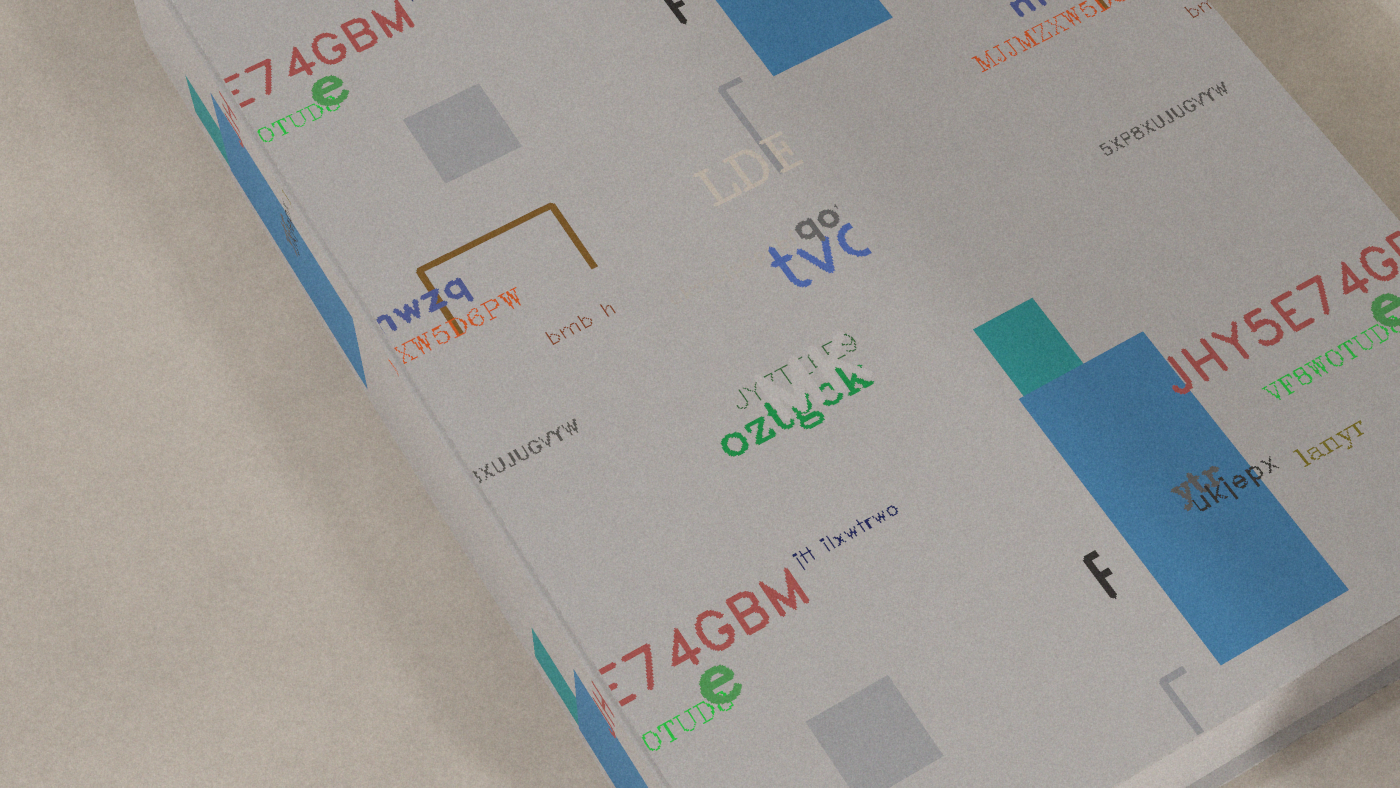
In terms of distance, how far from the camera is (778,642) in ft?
1.028

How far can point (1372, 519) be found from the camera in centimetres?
32.2

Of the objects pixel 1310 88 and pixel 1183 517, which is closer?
pixel 1183 517

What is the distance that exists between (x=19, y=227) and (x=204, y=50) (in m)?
0.043

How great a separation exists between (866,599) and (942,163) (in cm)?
6.4

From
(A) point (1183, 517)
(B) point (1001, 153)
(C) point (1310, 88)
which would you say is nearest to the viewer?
(A) point (1183, 517)

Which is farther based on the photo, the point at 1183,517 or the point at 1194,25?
the point at 1194,25

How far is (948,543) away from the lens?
32.0 centimetres

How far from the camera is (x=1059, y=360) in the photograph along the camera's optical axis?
0.332m

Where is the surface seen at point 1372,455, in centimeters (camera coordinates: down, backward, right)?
(0.8, -32.6, 8.2)

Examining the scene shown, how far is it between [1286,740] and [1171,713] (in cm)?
3.6

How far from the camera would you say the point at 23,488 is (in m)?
0.356

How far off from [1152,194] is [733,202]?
0.054m

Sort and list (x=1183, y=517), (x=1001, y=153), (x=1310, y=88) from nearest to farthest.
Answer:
(x=1183, y=517) → (x=1001, y=153) → (x=1310, y=88)

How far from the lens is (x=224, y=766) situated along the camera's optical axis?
337 millimetres

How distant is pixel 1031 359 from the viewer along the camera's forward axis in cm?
33.2

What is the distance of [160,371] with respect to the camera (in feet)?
1.197

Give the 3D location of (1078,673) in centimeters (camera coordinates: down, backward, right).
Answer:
(3.3, -31.2, 4.4)

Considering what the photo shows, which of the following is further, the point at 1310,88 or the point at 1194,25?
the point at 1310,88

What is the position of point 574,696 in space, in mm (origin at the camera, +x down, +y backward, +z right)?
(37, -328, -15)

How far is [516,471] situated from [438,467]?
18 mm

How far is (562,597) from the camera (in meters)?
0.316

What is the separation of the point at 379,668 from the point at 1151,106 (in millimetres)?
125
